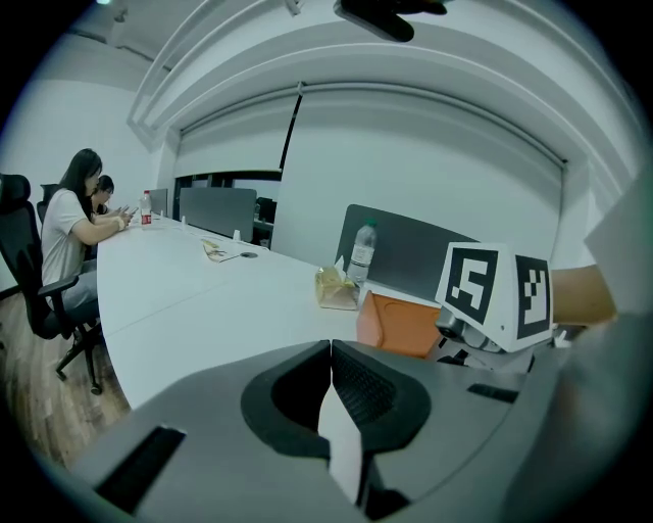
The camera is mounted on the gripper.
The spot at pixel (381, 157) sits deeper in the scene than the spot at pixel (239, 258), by 5.2 in.
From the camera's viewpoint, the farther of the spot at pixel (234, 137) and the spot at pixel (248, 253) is the spot at pixel (234, 137).
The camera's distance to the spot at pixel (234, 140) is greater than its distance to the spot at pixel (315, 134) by 7.3 in.
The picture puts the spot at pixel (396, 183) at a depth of 25.2 in.
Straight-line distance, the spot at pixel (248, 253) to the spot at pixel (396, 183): 28.2 in.
